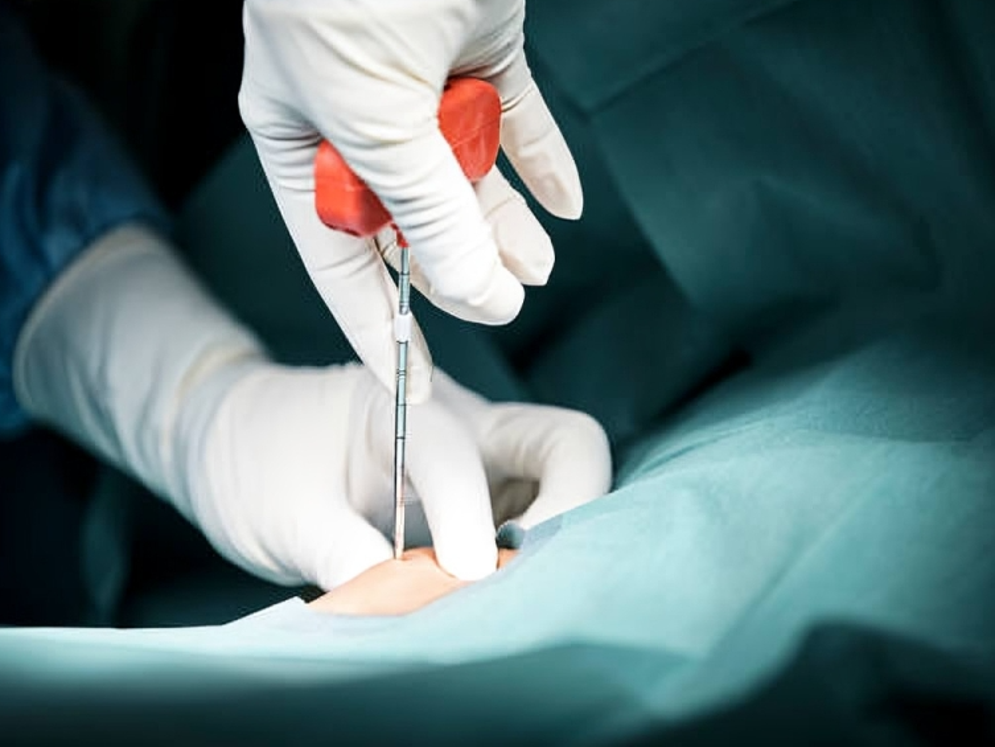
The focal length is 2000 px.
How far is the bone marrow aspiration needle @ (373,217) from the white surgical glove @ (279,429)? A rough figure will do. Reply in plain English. The 3D distance between the bone marrow aspiration needle @ (373,217) and the white surgical glove @ (279,429) comes to 165 millimeters.
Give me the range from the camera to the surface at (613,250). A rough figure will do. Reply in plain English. The surface at (613,250) lies at roughly 848 millimeters from the camera.
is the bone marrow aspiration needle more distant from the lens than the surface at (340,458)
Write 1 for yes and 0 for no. 0
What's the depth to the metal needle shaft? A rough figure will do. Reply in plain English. The metal needle shaft has a depth from the camera of 646 millimeters.
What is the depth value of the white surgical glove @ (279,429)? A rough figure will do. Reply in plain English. The white surgical glove @ (279,429) sits 735 millimeters from the camera.
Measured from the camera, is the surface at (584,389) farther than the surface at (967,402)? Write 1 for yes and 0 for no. 1
